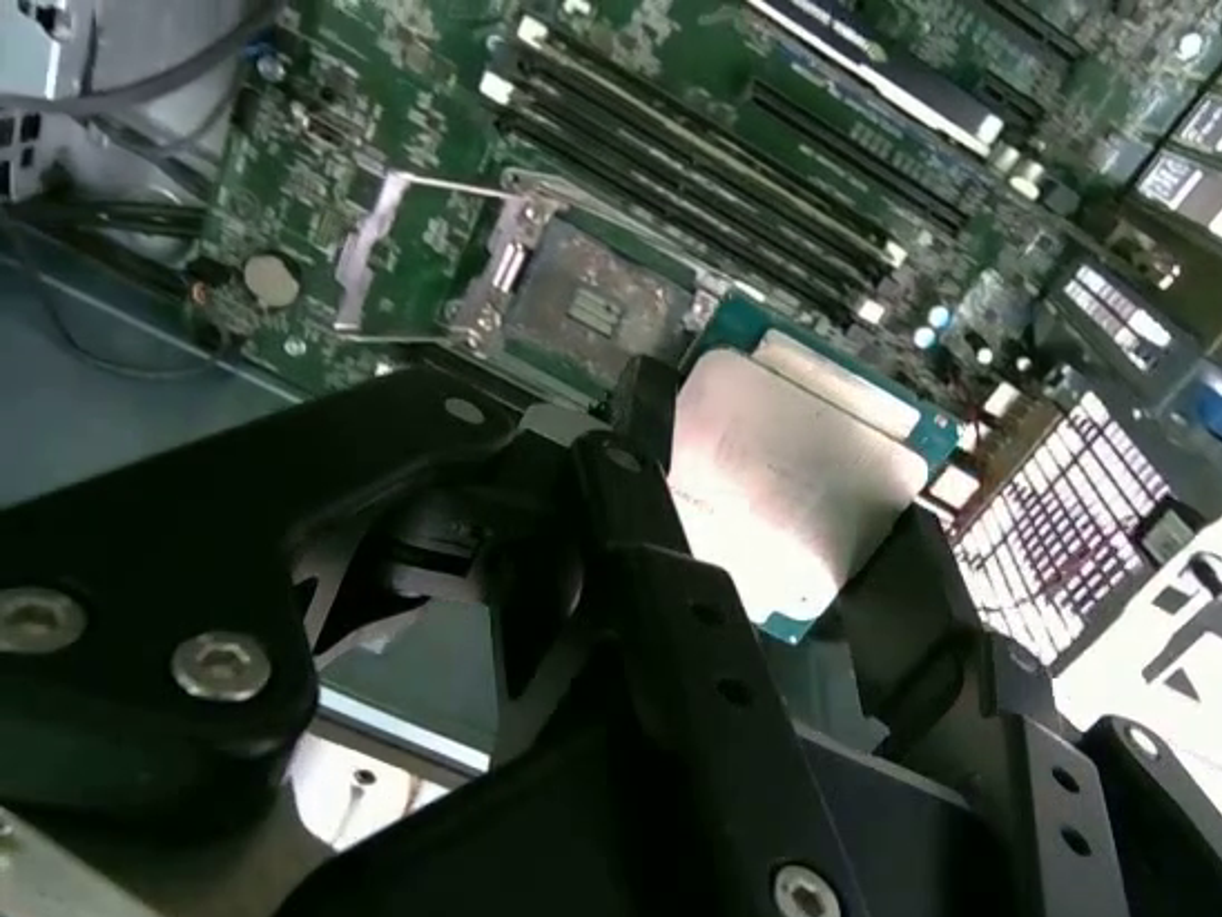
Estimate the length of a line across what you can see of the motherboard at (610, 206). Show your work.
Real size ~ 31.7 cm
Endpoints: (215, 206), (1078, 206)
Size in pixels = 1078 - 215 = 863 px
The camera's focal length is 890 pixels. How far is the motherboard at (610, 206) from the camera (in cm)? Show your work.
Distance from the camera = focal length * real size / size in pixels = 890 * 31.7 / 863 = 32.7 cm
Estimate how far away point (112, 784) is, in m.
0.06
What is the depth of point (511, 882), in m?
0.06
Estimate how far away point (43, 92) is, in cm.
23.2
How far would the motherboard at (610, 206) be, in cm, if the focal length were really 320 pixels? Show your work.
Distance from the camera = focal length * real size / size in pixels = 320 * 31.7 / 863 = 11.8 cm
